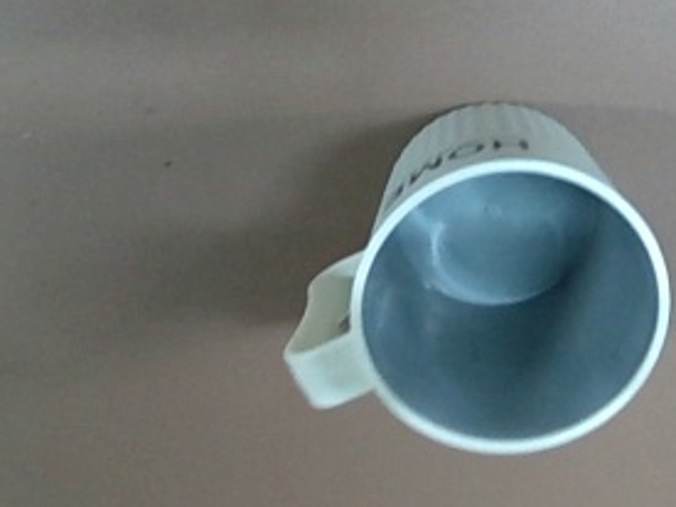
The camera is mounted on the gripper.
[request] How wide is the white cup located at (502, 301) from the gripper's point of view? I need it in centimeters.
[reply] 8.3 centimeters
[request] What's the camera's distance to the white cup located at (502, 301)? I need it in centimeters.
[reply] 35.2 centimeters
